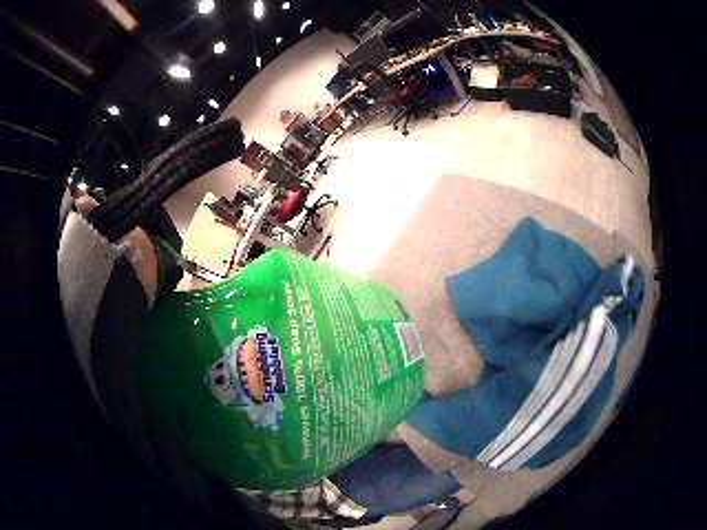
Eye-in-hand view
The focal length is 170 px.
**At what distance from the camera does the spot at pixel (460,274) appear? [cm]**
The spot at pixel (460,274) sits about 22.2 cm away.

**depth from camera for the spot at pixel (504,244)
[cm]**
19.1 cm, roughly.

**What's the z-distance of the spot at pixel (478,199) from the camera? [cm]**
Approximately 26.0 cm.

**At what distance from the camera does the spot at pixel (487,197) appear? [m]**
0.248 m from the camera.

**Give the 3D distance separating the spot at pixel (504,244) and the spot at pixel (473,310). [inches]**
Roughly 4.3 in.

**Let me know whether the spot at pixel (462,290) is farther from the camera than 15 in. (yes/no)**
No

